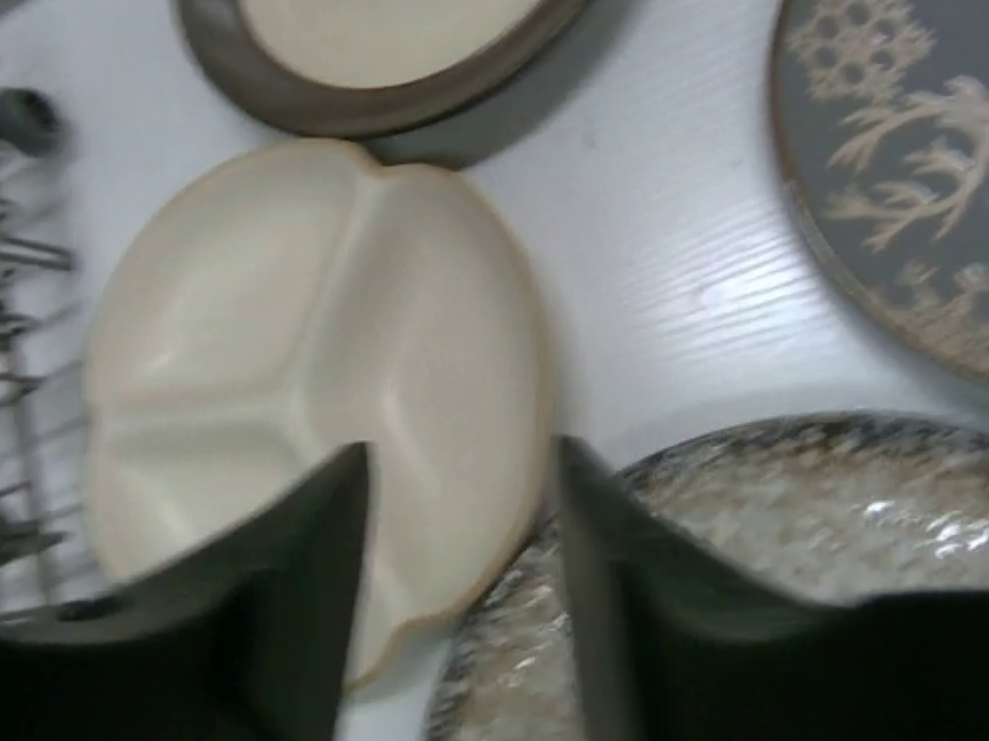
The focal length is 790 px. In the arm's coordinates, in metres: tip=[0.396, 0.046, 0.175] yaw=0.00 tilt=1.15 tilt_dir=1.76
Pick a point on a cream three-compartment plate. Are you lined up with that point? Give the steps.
Cream three-compartment plate: pixel (319, 299)
Where the gripper would land if lowered vertically: (642, 497)
Error right in the image ≈ -0.122 m
Error up in the image ≈ 0.082 m
Image right, in the arm's axes = (cos(yaw), sin(yaw)) = (cos(0.00), sin(0.00)) = (1.000, 0.000)
Image up, in the arm's axes = (-sin(yaw), cos(yaw)) = (0.000, 1.000)
Move = error right × image right + error up × image up = -0.122 × (1.000, 0.000) + 0.082 × (0.000, 1.000) = (-0.122, 0.082) m
Target = tip + move = (0.396, 0.046) + (-0.122, 0.082) = (0.274, 0.128) m
Length of the move = √((-0.122)² + 0.082²) = 0.147 m
Lined up (within 0.02 m)? 0.147 ≥ 0.02, so no
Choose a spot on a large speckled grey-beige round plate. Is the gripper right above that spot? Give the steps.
Large speckled grey-beige round plate: pixel (835, 505)
Where the gripper would land if lowered vertically: (642, 497)
Error right in the image ≈ 0.063 m
Error up in the image ≈ -0.005 m
Image right, in the arm's axes = (cos(yaw), sin(yaw)) = (cos(0.00), sin(0.00)) = (1.000, 0.000)
Image up, in the arm's axes = (-sin(yaw), cos(yaw)) = (0.000, 1.000)
Move = error right × image right + error up × image up = 0.063 × (1.000, 0.000) + (-0.005) × (0.000, 1.000) = (0.063, -0.005) m
Target = tip + move = (0.396, 0.046) + (0.063, -0.005) = (0.459, 0.041) m
Length of the move = √(0.063² + (-0.005)²) = 0.063 m
Lined up (within 0.02 m)? 0.063 ≥ 0.02, so no
